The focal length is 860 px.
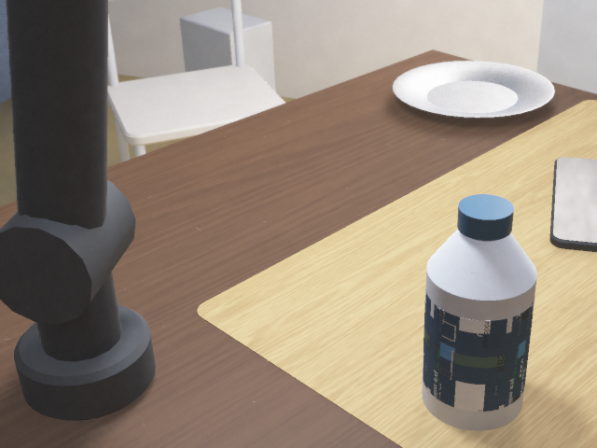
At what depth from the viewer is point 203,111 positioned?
7.476 feet

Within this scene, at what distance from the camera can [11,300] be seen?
50.1 cm

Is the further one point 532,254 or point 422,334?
point 532,254

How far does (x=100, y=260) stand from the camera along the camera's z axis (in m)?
0.495

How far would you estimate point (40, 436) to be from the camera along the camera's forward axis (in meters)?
0.525

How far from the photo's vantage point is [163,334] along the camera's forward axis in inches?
24.04

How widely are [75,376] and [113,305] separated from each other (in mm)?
48

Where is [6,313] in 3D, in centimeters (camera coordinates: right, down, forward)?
(-21.7, 6.6, 64.2)

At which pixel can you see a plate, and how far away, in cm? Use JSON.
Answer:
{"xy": [473, 89], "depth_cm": 99.2}

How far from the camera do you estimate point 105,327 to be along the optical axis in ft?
1.744

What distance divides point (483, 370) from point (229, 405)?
0.160 m

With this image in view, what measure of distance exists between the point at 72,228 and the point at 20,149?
0.051m

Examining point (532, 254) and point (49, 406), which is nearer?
point (49, 406)

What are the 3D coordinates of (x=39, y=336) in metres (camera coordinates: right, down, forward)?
(-0.163, 0.071, 0.543)

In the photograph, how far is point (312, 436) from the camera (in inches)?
20.31

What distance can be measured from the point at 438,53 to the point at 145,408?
72.2 cm

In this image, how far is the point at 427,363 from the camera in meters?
0.517

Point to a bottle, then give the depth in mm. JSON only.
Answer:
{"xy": [478, 319], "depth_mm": 475}
